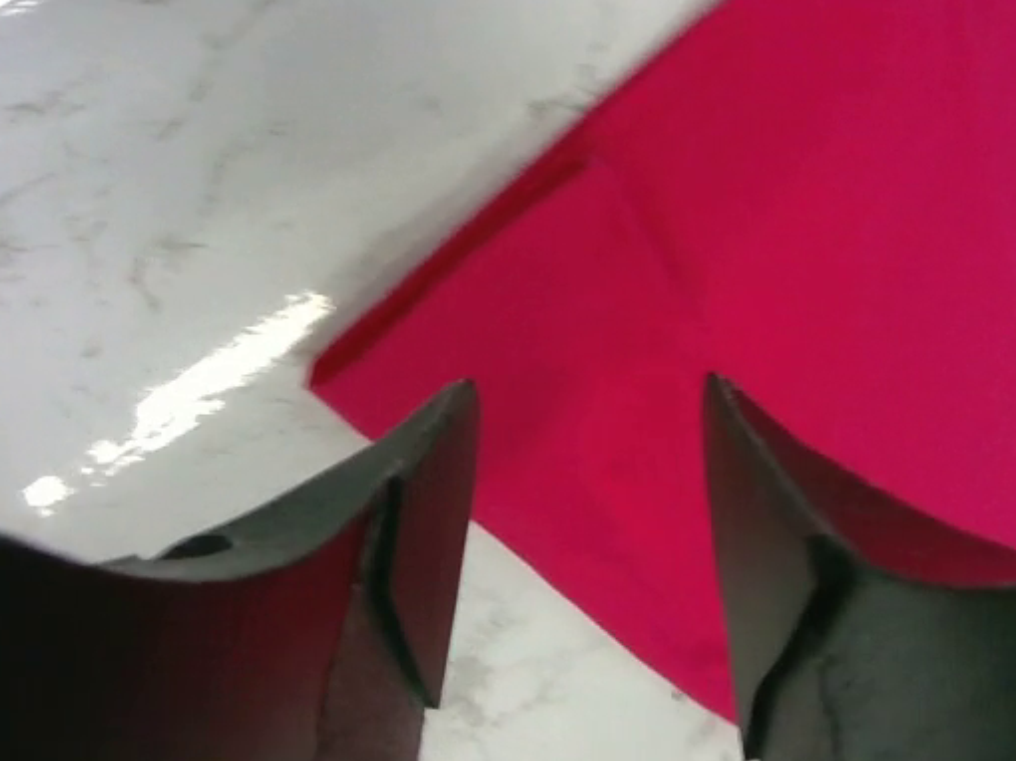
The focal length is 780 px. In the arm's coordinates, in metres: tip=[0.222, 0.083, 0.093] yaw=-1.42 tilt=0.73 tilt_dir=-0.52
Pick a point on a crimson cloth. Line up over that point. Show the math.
Crimson cloth: at (873, 200)
Going straight down, the gripper lands at: (441, 278)
Offset right in the picture ~ 0.173 m
Offset up in the picture ~ 0.004 m
Picture right, in the arm's axes = (cos(yaw), sin(yaw)) = (cos(-1.42), sin(-1.42)) = (0.150, -0.989)
Picture up, in the arm's axes = (-sin(yaw), cos(yaw)) = (0.989, 0.150)
Move = offset right * picture right + offset up * picture up = 0.173 * (0.150, -0.989) + 0.004 * (0.989, 0.150) = (0.030, -0.170) m
Goal = tip + move = (0.222, 0.083) + (0.030, -0.170) = (0.252, -0.087) m
Length of the move = sqrt(0.030**2 + (-0.170)**2) = 0.173 m
Lined up already (within 0.02 m)? 0.173 >= 0.02, so no
